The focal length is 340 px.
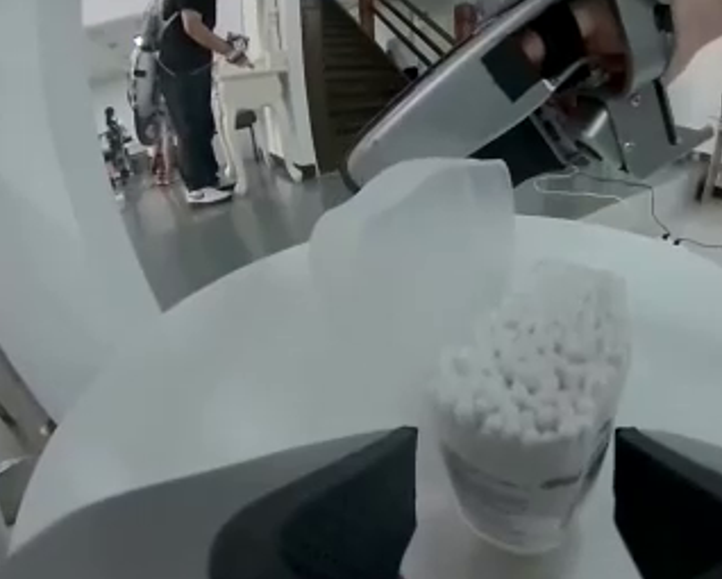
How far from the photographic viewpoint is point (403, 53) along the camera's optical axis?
11.600 ft

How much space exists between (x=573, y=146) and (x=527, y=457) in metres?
0.16

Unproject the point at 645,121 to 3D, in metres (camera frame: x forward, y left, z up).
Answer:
(0.107, -0.122, 0.080)

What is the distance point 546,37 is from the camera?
99mm

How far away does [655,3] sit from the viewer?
7.2cm

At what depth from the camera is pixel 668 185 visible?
146.9 cm

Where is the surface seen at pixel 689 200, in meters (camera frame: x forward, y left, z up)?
(1.681, -2.361, 0.675)

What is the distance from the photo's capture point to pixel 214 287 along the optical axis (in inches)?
12.27

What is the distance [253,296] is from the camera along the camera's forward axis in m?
0.30

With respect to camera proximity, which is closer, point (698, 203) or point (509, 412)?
point (509, 412)

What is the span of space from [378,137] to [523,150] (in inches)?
3.59

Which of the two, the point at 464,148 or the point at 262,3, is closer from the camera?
the point at 464,148

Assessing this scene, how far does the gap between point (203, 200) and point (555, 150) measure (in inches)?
96.95

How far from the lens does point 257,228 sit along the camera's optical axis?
1.79 meters

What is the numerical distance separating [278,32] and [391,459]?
272.0 cm

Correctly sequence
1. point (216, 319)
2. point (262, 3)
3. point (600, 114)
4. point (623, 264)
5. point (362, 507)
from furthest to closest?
1. point (262, 3)
2. point (216, 319)
3. point (623, 264)
4. point (600, 114)
5. point (362, 507)

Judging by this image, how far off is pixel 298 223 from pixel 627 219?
1698 millimetres

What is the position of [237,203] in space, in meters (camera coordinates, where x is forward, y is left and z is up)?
(2.272, 0.802, 0.527)

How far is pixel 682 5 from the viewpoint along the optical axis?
0.07 m

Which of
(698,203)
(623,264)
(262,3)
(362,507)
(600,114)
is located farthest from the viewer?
(262,3)

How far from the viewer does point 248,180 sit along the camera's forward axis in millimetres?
2775

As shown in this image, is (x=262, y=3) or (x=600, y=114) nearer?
(x=600, y=114)

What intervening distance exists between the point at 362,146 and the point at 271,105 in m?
2.47
